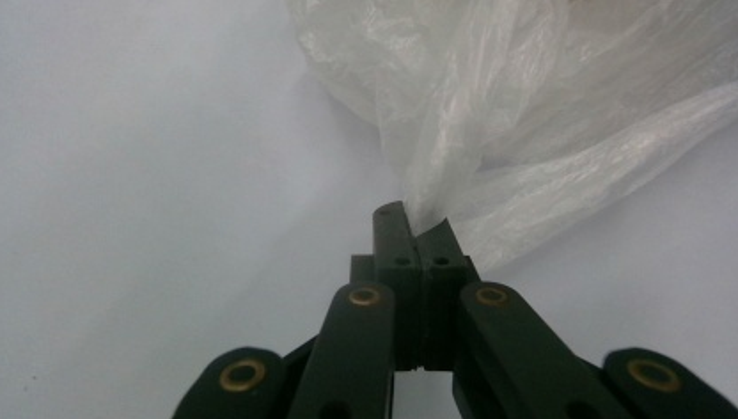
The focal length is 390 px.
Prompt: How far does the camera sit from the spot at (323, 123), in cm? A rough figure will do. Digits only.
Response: 15

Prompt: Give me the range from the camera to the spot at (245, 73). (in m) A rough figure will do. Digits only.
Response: 0.16

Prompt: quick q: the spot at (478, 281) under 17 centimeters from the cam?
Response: Yes.

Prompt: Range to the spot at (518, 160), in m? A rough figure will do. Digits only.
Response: 0.14

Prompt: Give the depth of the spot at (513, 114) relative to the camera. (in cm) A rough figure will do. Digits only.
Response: 13

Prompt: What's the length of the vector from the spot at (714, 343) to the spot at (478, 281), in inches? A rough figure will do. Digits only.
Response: 4

